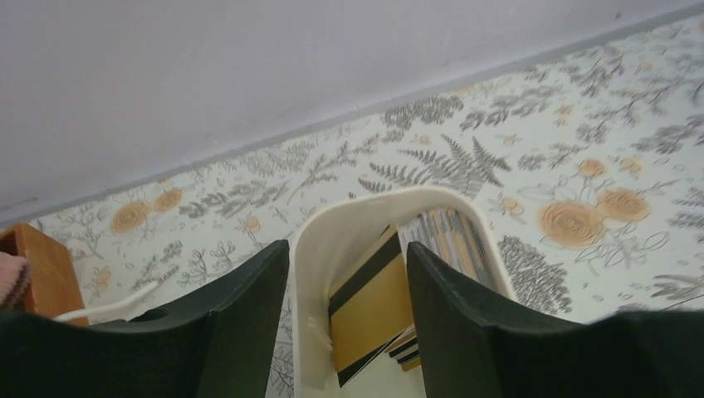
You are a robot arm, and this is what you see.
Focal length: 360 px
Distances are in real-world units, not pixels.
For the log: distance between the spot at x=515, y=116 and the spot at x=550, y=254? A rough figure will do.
Approximately 0.14 m.

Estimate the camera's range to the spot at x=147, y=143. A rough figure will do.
Approximately 0.36 m.

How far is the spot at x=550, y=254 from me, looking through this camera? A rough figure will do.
Approximately 0.24 m.

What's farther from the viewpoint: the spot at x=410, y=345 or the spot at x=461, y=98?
The spot at x=461, y=98.

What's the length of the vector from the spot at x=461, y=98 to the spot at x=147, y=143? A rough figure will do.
Approximately 0.32 m.

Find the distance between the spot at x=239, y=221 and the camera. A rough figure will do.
Approximately 0.32 m.

